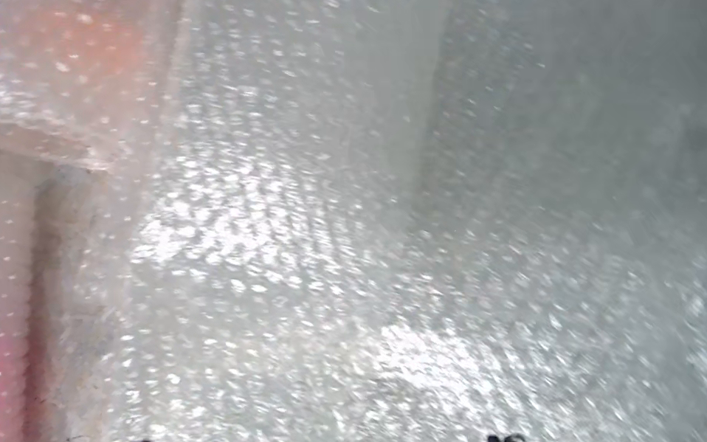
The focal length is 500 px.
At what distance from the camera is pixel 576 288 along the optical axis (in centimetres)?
23.2

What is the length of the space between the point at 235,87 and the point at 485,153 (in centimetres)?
12.4

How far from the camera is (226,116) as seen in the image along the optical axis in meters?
0.232

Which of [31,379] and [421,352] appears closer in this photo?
[421,352]

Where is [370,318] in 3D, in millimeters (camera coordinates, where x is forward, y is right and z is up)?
(244, 7, -43)

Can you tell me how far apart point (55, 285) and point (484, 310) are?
0.240 meters

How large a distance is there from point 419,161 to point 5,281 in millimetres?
226

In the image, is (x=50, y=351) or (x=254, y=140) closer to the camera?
(x=254, y=140)

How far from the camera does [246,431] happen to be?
0.809 ft

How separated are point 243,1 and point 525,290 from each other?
180 millimetres

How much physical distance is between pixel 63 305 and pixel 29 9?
15.4 centimetres

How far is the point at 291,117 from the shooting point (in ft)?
0.767

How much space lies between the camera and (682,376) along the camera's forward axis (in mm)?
221

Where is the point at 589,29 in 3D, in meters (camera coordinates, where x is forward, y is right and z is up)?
(0.246, 0.111, 0.086)

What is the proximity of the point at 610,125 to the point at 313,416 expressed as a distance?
0.614 feet

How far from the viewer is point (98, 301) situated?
10.79 inches

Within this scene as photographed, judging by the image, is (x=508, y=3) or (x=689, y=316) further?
(x=508, y=3)

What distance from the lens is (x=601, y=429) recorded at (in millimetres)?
223

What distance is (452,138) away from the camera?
0.250m

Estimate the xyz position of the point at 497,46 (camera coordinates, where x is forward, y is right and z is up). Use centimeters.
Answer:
(25.3, 7.1, 8.2)

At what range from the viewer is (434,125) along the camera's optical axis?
0.252 meters
